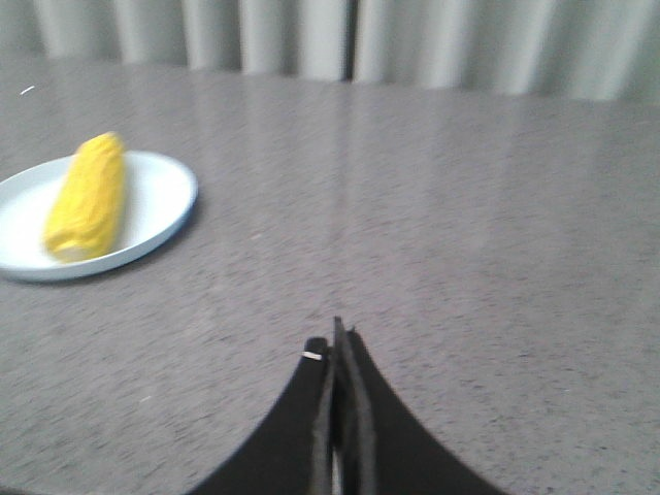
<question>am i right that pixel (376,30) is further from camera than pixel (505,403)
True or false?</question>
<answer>true</answer>
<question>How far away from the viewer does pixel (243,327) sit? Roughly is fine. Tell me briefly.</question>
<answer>Estimated at 35 cm.</answer>
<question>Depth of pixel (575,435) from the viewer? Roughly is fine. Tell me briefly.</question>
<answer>Roughly 29 cm from the viewpoint.</answer>
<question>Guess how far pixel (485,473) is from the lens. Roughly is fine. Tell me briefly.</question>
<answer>It's 27 cm away.</answer>
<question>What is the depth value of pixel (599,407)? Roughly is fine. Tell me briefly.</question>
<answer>Its depth is about 31 cm.</answer>
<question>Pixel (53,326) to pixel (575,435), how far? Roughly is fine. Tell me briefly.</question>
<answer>Close to 34 cm.</answer>
